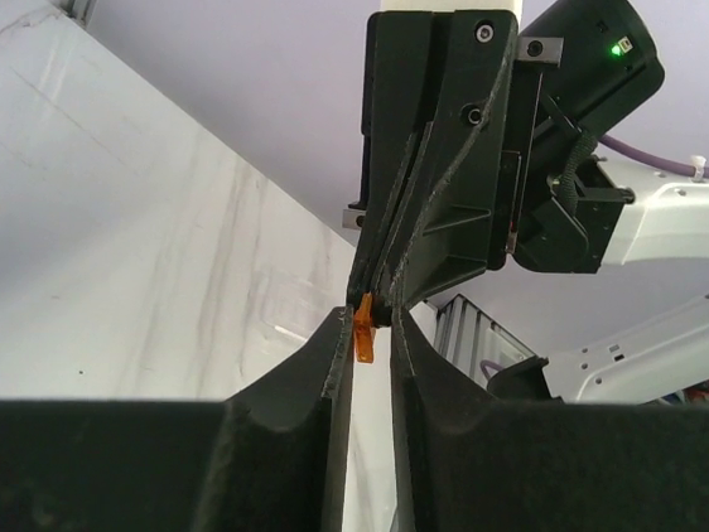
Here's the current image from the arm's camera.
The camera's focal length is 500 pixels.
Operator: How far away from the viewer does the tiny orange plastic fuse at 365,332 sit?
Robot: 14.3cm
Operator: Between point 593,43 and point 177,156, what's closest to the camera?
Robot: point 593,43
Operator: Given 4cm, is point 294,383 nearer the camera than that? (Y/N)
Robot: N
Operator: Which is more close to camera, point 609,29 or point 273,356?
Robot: point 609,29
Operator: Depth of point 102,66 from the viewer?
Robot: 63.1cm
